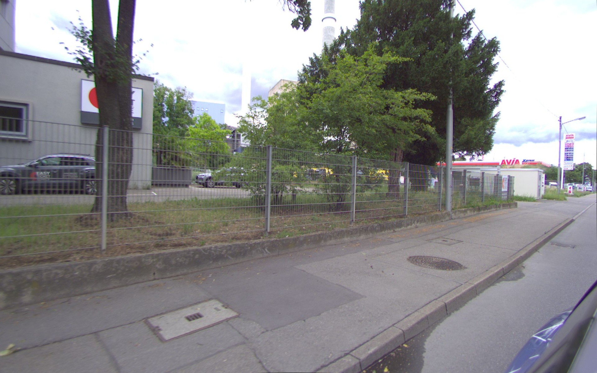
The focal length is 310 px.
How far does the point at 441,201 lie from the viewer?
1055 centimetres

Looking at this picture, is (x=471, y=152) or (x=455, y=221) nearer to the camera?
(x=455, y=221)

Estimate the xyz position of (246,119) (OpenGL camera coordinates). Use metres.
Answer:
(-1.50, 1.90, -9.54)

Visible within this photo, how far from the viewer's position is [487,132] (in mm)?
17243

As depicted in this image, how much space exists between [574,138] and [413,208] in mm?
60815

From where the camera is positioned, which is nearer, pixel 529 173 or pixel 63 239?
pixel 63 239

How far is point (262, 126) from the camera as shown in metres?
9.69

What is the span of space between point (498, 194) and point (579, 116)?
2540 cm

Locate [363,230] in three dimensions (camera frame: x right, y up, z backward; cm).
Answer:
(158, -104, -706)

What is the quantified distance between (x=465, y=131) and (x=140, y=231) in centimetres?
1773

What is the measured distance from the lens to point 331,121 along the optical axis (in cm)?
873

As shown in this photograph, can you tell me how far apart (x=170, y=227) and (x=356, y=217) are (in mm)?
4023

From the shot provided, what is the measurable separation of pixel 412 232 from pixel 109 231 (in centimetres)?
683

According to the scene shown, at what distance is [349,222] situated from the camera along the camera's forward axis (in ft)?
23.4

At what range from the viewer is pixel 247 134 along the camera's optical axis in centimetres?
970

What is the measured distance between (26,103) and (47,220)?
12.1 metres

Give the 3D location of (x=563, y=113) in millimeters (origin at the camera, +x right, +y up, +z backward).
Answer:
(27938, 6891, -32055)

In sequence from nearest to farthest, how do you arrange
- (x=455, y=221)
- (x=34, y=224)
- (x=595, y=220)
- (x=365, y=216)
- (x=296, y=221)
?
(x=34, y=224) → (x=296, y=221) → (x=365, y=216) → (x=455, y=221) → (x=595, y=220)

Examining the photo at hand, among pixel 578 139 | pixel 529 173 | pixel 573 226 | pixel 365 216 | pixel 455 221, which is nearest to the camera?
pixel 365 216

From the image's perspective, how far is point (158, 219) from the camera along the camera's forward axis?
219 inches

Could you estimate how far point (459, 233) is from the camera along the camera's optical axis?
26.5 feet

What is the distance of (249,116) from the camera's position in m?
8.23

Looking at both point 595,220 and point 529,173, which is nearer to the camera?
point 595,220
